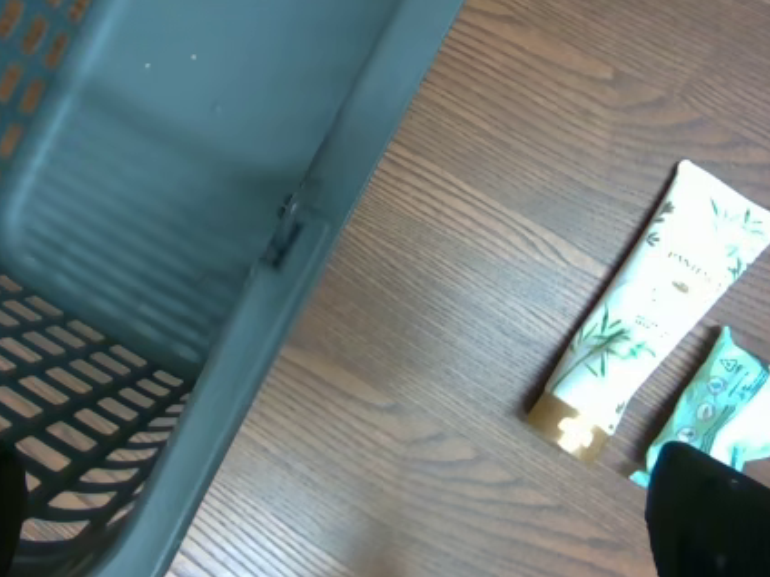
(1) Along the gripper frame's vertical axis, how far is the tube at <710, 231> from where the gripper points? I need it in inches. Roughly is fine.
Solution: down by 3 in
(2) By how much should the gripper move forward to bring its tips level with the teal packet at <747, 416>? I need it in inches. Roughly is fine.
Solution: roughly 8 in
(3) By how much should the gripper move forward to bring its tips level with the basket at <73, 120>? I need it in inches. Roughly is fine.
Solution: roughly 15 in
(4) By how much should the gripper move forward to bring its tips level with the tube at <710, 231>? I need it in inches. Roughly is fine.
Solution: roughly 11 in
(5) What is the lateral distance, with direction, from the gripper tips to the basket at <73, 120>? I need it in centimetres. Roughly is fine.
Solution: left by 19 cm
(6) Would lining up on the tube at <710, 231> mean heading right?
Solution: yep
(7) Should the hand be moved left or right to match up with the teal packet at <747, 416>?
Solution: right
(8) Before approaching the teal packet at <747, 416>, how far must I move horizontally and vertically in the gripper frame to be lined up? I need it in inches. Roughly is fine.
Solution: right by 10 in, down by 7 in
